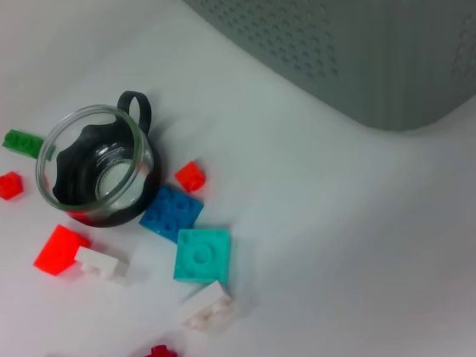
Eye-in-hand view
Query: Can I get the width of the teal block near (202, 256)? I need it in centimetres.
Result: It measures about 3.4 cm.
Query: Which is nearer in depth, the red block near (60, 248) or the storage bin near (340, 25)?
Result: Should be the storage bin.
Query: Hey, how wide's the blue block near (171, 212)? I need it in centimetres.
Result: I'd estimate 3.2 cm.
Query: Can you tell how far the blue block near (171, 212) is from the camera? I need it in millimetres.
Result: Maybe 335 mm.
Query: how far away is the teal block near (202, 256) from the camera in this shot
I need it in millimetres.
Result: Estimated at 314 mm.
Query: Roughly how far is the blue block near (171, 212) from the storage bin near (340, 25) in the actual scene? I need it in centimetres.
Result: Approximately 16.2 cm.
